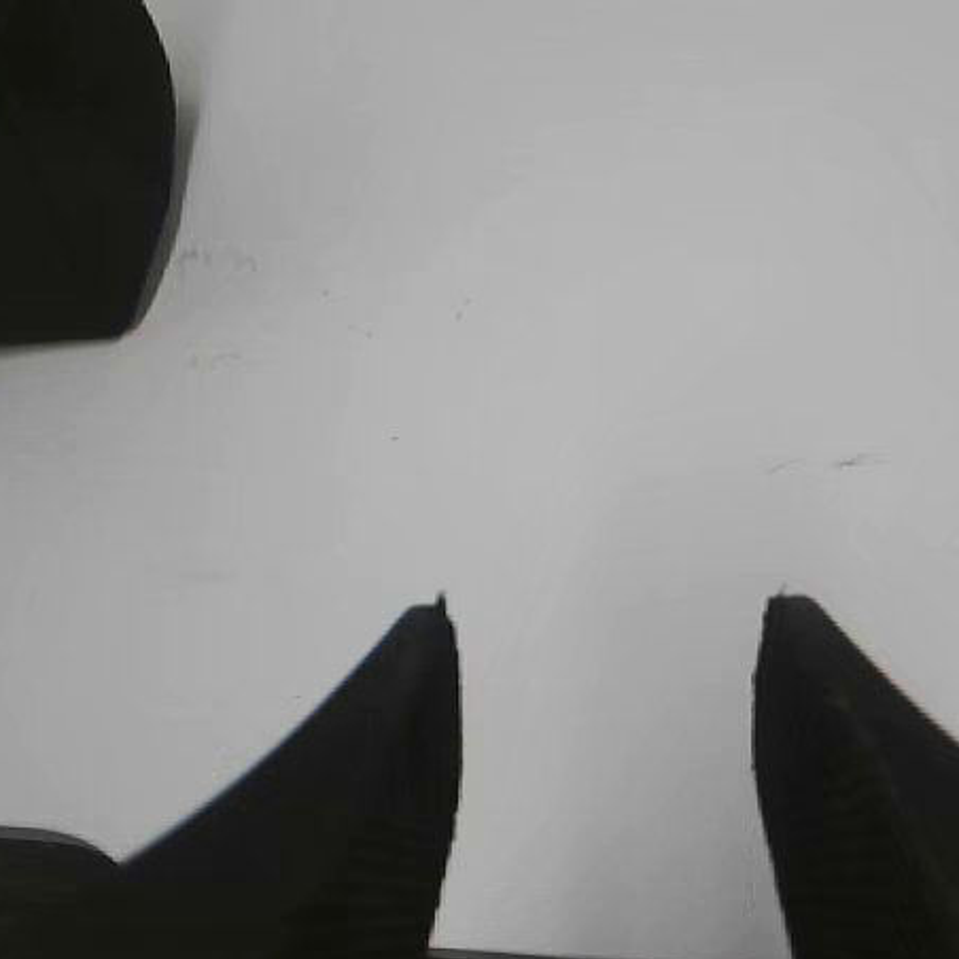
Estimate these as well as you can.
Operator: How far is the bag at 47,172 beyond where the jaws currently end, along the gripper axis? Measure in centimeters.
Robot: 27.9 centimeters ahead.
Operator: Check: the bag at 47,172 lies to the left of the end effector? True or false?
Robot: True
